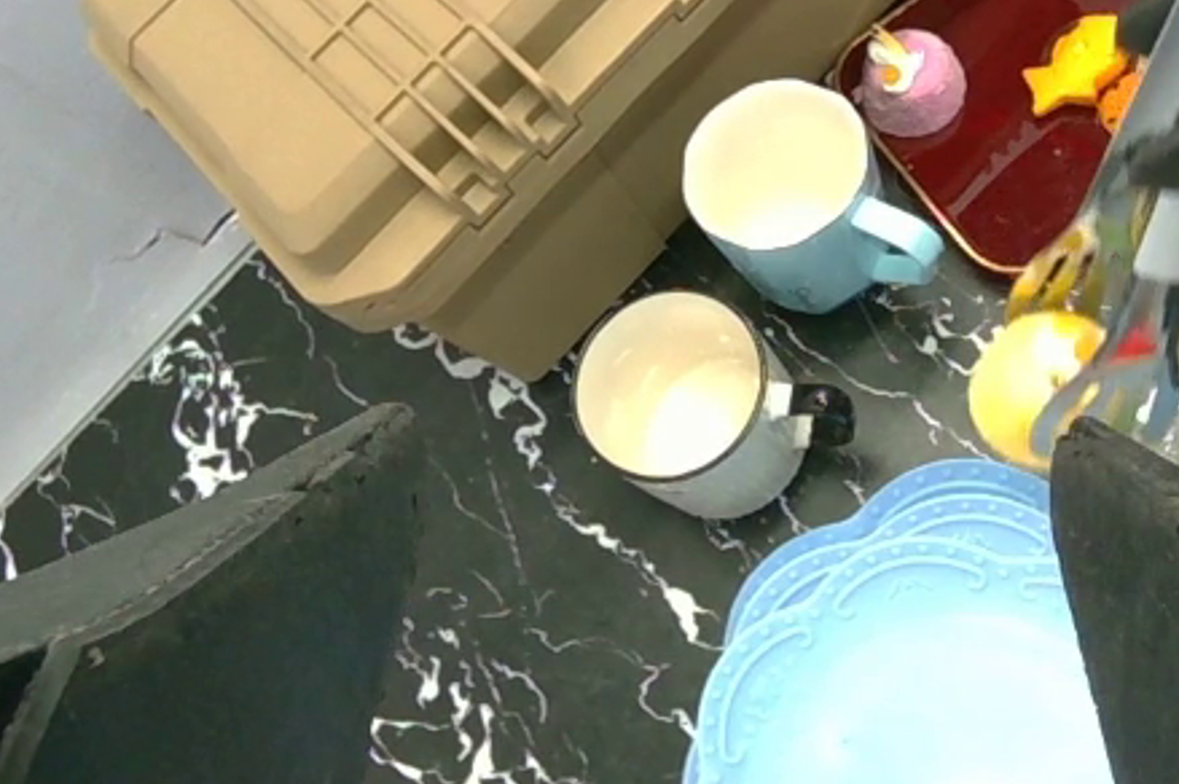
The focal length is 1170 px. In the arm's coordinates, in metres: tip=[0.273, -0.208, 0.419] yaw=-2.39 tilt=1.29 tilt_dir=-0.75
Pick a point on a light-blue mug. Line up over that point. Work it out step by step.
Light-blue mug: pixel (817, 240)
Going straight down, the gripper lands at: (909, 618)
Error right in the image ~ -0.043 m
Error up in the image ~ 0.172 m
Image right, in the arm's axes = (cos(yaw), sin(yaw)) = (cos(-2.39), sin(-2.39)) = (-0.731, -0.683)
Image up, in the arm's axes = (-sin(yaw), cos(yaw)) = (0.683, -0.731)
Move = error right * image right + error up * image up = -0.043 * (-0.731, -0.683) + 0.172 * (0.683, -0.731) = (0.149, -0.096) m
Target = tip + move = (0.273, -0.208) + (0.149, -0.096) = (0.422, -0.304) m
Length of the move = sqrt(0.149**2 + (-0.096)**2) = 0.177 m
Already lined up (within 0.02 m)? 0.177 >= 0.02, so no
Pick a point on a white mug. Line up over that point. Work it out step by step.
White mug: pixel (699, 414)
Going straight down, the gripper lands at: (909, 618)
Error right in the image ~ -0.098 m
Error up in the image ~ 0.103 m
Image right, in the arm's axes = (cos(yaw), sin(yaw)) = (cos(-2.39), sin(-2.39)) = (-0.731, -0.683)
Image up, in the arm's axes = (-sin(yaw), cos(yaw)) = (0.683, -0.731)
Move = error right * image right + error up * image up = -0.098 * (-0.731, -0.683) + 0.103 * (0.683, -0.731) = (0.142, -0.008) m
Target = tip + move = (0.273, -0.208) + (0.142, -0.008) = (0.415, -0.216) m
Length of the move = sqrt(0.142**2 + (-0.008)**2) = 0.142 m
Already lined up (within 0.02 m)? 0.142 >= 0.02, so no
